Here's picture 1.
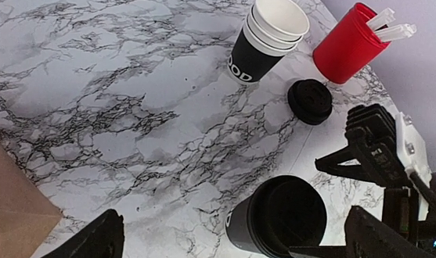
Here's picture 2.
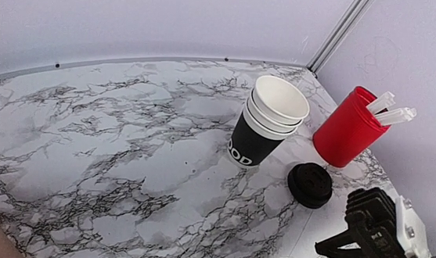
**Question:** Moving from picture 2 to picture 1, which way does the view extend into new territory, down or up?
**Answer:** down

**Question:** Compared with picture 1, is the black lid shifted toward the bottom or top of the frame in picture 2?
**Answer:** bottom

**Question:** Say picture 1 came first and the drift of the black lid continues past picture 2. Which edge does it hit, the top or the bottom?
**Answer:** the bottom

